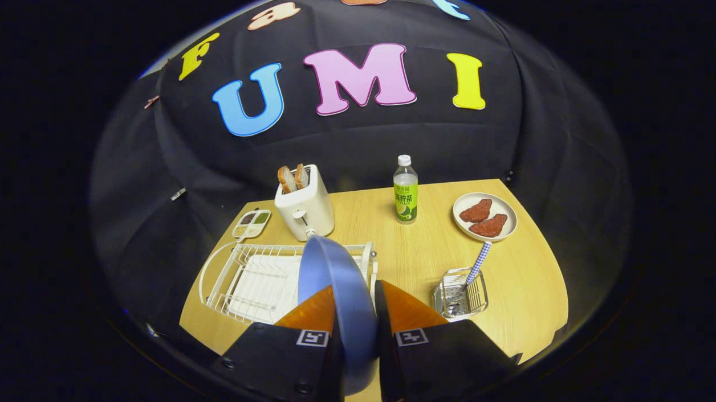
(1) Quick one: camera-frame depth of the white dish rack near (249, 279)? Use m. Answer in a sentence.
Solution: Relative to the camera, the white dish rack near (249, 279) sits at a depth of 0.424 metres.
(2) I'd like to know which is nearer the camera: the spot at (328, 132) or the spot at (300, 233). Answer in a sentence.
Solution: Between the spot at (328, 132) and the spot at (300, 233), the one that comes first in depth is the spot at (300, 233).
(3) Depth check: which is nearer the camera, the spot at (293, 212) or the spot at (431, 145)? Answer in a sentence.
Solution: In the comparison between the spot at (293, 212) and the spot at (431, 145), the closer to the camera is the spot at (293, 212).
